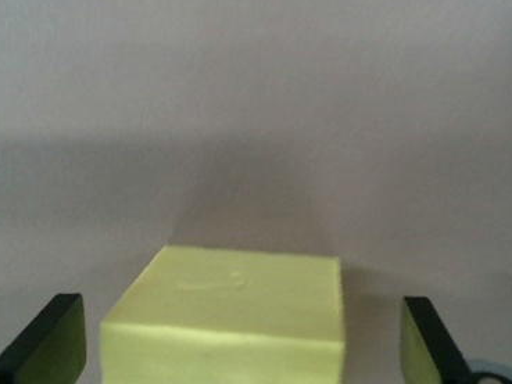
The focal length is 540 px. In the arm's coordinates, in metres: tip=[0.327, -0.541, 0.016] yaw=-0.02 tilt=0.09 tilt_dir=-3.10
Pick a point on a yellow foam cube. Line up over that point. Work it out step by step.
Yellow foam cube: pixel (224, 343)
Where the gripper would land: (242, 326)
Error right in the picture ≈ 0.002 m
Error up in the picture ≈ 0.015 m, after correcting for the viewing angle (in raw pixels, the point is below the landing spot)
Picture right, in the arm's axes = (cos(yaw), sin(yaw)) = (cos(-0.02), sin(-0.02)) = (1.000, -0.020)
Picture up, in the arm's axes = (-sin(yaw), cos(yaw)) = (0.020, 1.000)
Move = error right × picture right + error up × picture up = 0.002 × (1.000, -0.020) + 0.015 × (0.020, 1.000) = (0.002, 0.015) m
Goal = tip + move = (0.327, -0.541) + (0.002, 0.015) = (0.329, -0.526) m
Length of the move = √(0.002² + 0.015²) = 0.015 m
Lined up already (within 0.02 m)? 0.015 < 0.02, so yes
